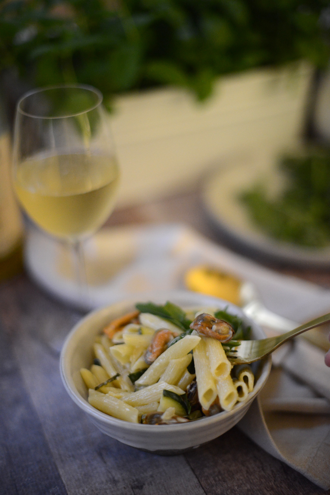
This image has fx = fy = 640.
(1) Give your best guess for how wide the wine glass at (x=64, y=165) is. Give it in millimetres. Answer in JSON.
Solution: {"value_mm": 92}
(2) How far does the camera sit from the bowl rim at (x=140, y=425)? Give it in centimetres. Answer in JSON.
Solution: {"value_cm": 41.5}
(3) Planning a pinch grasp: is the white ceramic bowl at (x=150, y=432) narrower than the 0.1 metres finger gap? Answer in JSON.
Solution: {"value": false}
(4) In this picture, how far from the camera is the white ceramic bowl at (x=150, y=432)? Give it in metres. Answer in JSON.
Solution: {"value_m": 0.413}
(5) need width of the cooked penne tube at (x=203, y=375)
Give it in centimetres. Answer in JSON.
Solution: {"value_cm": 1.1}
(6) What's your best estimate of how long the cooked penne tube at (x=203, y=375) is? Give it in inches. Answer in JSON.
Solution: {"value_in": 1.9}
